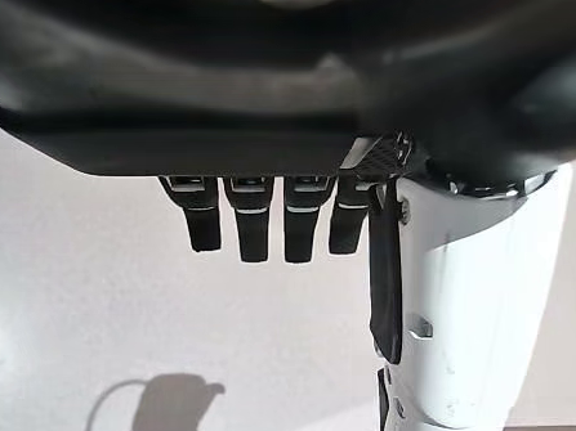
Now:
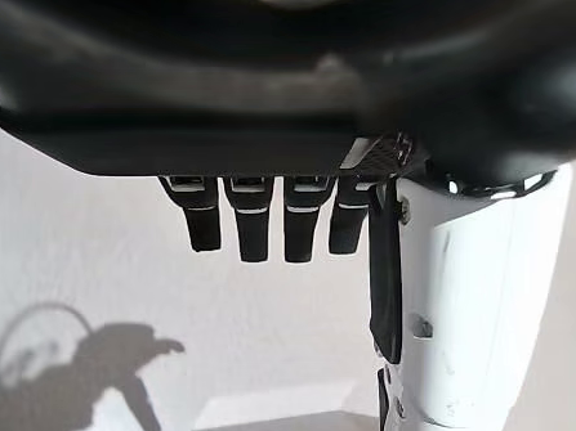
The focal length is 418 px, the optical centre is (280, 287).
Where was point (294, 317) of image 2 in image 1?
[323, 346]
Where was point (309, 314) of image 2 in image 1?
[338, 339]
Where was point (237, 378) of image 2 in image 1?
[282, 420]
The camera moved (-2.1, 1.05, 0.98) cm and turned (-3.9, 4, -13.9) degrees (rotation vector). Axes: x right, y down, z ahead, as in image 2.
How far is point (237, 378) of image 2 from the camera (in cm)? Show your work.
Match in image 1: (282, 420)
Lens distortion: small
Corrected for the turn = (282, 420) rotated by (3.9, -4, 13.9) degrees = (225, 383)
Shift in x = 225 - 237 = -12 px
Pixels from centre = 225 - 280 = -55 px
Depth = (focal length * move right - pixels from centre * move ahead) / shift = (418 * (-2.1) - (-55) * 0.98) / (-12) = (-877.8 - (-53.9)) / (-12) = -823.9 / (-12) = 68.7 cm
